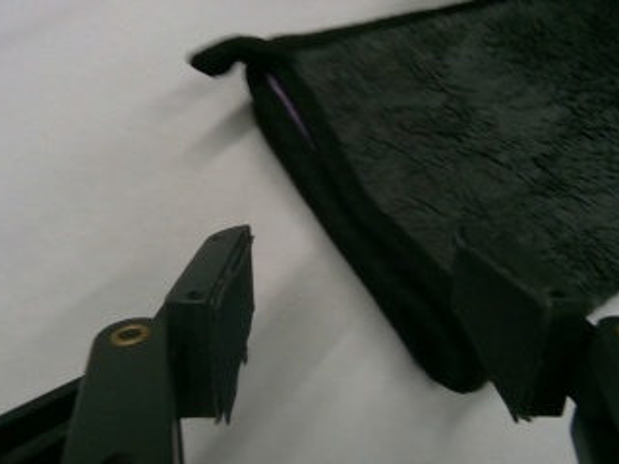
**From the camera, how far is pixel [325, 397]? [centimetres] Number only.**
12.8

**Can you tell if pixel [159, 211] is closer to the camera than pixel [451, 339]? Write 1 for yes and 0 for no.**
0

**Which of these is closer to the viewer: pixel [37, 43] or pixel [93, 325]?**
pixel [93, 325]

